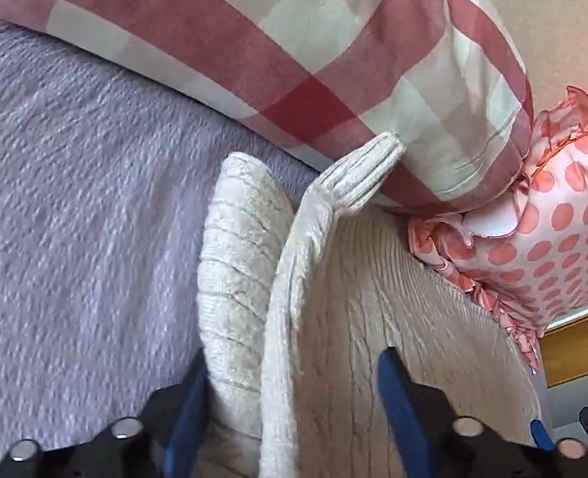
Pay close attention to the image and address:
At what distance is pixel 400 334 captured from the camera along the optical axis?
0.701ft

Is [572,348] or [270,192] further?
[572,348]

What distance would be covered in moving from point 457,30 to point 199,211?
0.162 metres

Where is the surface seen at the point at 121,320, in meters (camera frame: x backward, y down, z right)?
(-0.103, 0.024, -0.053)

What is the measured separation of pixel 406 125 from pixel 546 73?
25.1 centimetres

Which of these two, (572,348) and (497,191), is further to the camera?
(572,348)

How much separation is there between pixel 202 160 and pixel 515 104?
0.194 metres

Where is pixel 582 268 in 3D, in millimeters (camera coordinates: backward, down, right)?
(-346, 28, 348)

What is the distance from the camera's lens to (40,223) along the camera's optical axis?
0.093 m

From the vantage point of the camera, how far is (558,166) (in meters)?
0.274

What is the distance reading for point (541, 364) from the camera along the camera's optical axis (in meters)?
0.658

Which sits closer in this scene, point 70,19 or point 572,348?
point 70,19

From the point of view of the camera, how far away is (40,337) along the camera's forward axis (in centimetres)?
8.1

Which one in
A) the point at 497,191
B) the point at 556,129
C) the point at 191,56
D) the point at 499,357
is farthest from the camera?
the point at 499,357

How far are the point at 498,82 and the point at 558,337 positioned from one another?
187.8cm

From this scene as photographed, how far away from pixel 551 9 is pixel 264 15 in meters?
0.300

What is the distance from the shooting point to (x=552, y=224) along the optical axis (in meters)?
0.280

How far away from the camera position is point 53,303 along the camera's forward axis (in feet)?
0.287

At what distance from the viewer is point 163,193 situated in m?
0.136

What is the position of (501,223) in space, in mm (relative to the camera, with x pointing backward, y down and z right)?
(-265, -15, 167)

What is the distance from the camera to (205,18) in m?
0.113

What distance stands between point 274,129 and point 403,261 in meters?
0.141

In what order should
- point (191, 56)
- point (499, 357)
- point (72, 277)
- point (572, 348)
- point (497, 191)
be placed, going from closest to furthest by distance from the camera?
point (72, 277) < point (191, 56) < point (497, 191) < point (499, 357) < point (572, 348)
